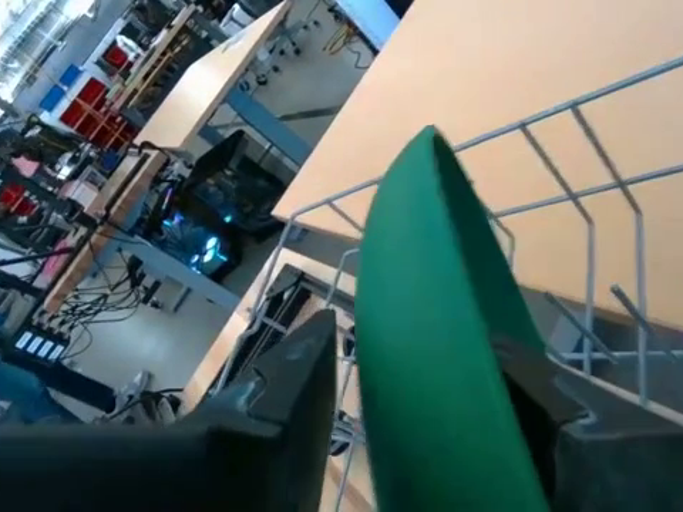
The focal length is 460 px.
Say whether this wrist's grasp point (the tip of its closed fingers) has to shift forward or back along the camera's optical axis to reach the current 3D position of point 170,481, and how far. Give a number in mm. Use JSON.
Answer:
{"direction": "back", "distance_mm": 73}

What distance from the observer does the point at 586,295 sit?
14.21 inches

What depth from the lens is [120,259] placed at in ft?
6.776

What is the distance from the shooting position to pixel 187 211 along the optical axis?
275.4cm

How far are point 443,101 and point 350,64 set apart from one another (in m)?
2.977

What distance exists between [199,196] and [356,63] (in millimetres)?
1542

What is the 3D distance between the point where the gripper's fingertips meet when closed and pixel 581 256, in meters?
0.333

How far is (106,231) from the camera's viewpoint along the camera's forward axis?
1910 mm

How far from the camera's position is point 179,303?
3128mm

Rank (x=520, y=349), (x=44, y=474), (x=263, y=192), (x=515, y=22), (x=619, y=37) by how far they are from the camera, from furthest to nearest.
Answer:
(x=263, y=192)
(x=515, y=22)
(x=619, y=37)
(x=520, y=349)
(x=44, y=474)

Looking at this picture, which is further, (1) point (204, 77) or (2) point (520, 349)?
(1) point (204, 77)

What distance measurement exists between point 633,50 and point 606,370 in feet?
1.103

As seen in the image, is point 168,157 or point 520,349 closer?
point 520,349

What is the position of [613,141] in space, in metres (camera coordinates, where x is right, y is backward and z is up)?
(0.246, -0.416, 0.103)

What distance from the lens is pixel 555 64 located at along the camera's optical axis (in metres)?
0.539

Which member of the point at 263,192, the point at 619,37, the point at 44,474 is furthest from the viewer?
the point at 263,192

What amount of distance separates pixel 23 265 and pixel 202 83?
3.942ft

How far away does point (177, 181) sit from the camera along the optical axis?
275.6cm

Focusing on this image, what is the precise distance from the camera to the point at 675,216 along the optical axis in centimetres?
34.0

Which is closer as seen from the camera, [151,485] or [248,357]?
[151,485]

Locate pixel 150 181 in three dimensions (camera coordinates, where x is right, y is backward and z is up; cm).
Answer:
(-82.5, -199.9, 32.2)

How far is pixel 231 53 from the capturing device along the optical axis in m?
2.250

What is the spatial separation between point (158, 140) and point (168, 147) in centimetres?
31.3

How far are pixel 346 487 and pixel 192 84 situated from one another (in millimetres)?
2492

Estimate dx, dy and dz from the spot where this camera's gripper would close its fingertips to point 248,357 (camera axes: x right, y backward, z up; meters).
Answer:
(-0.146, -0.568, -0.130)

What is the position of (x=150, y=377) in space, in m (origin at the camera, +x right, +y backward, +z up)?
(-1.151, -2.791, -0.732)

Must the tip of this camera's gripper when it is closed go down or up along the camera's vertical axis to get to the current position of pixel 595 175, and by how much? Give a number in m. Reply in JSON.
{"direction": "up", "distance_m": 0.090}
